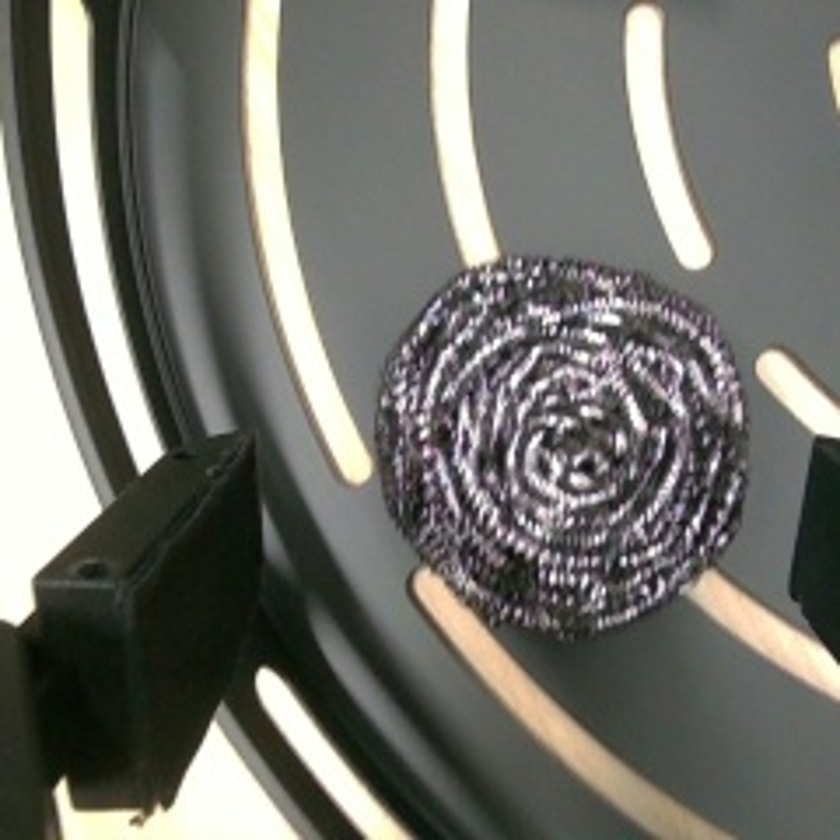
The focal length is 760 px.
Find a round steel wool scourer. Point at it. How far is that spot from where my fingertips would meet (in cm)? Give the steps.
Where the fingertips would meet: pixel (514, 463), depth ~ 11.2 cm
Round steel wool scourer: pixel (565, 418), depth ~ 11.5 cm
Ahead = object depth - fingertip depth = 11.5 - 11.2 = 0.3 cm
Right of the fingertips ~ 0.8 cm
Down from the fingertips ~ -0.7 cm
Total distance = sqrt(ahead**2 + right**2 + down**2) = sqrt(0.3**2 + 0.8**2 + (-0.7)**2) = 1.1 cm
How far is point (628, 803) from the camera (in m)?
0.148
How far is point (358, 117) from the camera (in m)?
0.159
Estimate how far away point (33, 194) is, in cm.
15.8
